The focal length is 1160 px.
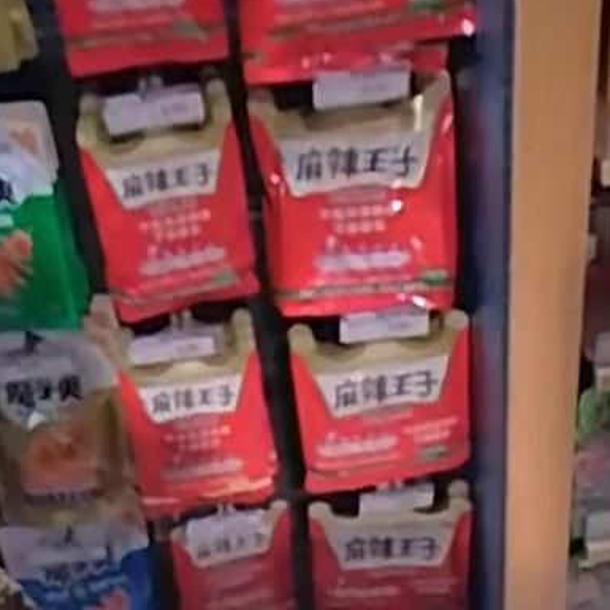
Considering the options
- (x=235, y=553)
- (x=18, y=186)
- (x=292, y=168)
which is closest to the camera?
(x=18, y=186)

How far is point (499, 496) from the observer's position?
5.416 ft

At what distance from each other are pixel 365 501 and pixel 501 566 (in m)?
0.23

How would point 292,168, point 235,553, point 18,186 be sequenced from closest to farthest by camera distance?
1. point 18,186
2. point 292,168
3. point 235,553

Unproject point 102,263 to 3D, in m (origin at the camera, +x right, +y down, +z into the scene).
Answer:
(-0.253, -0.051, 1.467)

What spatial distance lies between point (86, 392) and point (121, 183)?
0.33 m

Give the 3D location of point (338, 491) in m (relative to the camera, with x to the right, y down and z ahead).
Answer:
(0.048, 0.269, 1.657)

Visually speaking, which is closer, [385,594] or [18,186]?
[18,186]

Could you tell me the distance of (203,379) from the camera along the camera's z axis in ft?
5.07

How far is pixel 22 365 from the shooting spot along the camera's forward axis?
1.47 metres

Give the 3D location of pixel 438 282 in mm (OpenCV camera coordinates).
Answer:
(172, -28, 1489)

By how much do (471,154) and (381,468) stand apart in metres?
0.47

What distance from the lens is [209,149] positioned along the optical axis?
1.38m

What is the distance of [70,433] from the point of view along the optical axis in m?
1.59

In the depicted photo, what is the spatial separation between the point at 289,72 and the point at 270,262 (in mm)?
275

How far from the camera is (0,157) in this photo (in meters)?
1.37

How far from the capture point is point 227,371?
1.55 meters

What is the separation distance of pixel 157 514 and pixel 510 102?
0.75 m

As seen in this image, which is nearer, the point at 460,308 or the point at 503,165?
the point at 503,165

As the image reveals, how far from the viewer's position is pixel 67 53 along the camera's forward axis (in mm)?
1382

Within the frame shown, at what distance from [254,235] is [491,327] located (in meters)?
0.34

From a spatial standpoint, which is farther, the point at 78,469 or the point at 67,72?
the point at 78,469

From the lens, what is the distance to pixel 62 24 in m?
1.38
